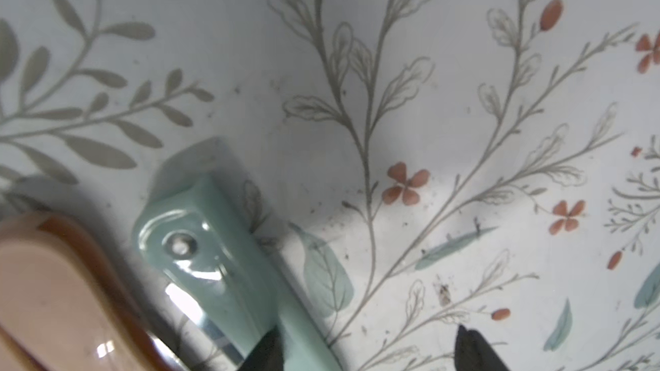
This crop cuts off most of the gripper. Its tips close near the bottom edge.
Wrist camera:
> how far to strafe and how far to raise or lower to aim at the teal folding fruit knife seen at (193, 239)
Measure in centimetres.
left: 4.4 cm, up: 3.6 cm
